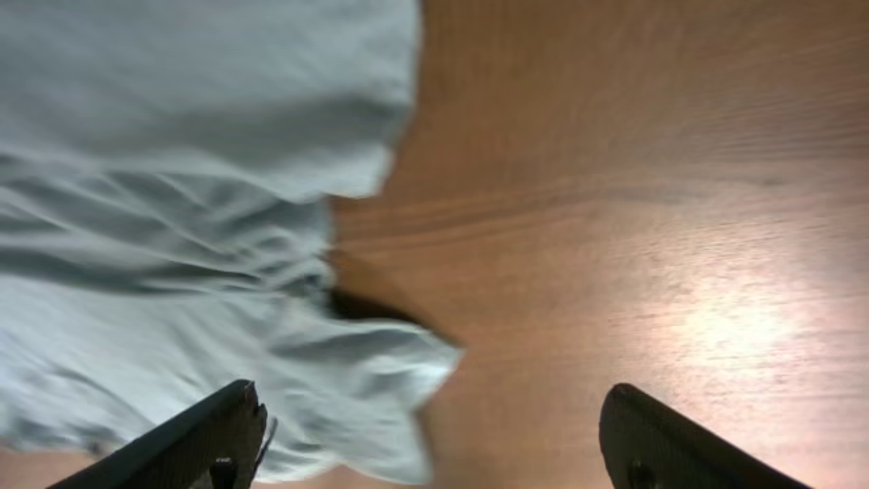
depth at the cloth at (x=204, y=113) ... 11 in.
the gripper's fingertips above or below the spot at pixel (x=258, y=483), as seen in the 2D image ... Above.
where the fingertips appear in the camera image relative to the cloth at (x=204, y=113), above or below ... Below.
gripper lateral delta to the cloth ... 6 in left.
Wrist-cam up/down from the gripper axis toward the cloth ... Up.
